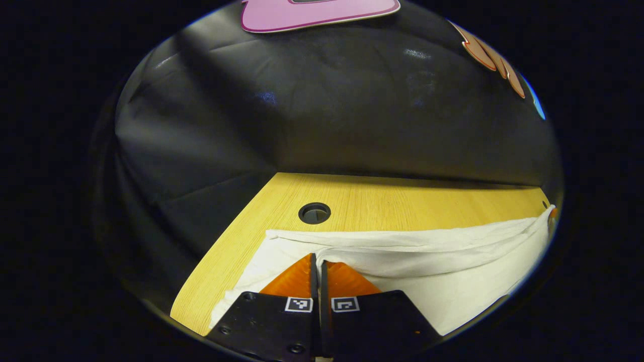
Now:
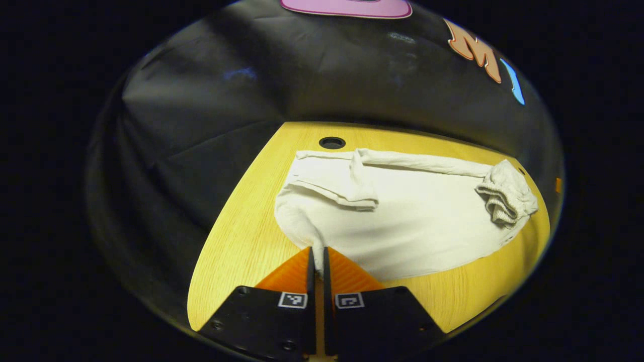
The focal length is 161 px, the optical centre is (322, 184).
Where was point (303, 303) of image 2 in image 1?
on the gripper
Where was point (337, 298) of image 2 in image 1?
on the gripper
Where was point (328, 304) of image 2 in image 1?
on the gripper
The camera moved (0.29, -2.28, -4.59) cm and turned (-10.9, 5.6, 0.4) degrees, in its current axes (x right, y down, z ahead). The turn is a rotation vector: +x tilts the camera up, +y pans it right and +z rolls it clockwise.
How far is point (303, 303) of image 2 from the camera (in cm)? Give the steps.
Match in image 1: it moves with the camera, so can't triangulate
Estimated depth: about 5.5 cm
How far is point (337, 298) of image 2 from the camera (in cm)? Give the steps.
Match in image 1: it moves with the camera, so can't triangulate
Estimated depth: about 5.9 cm
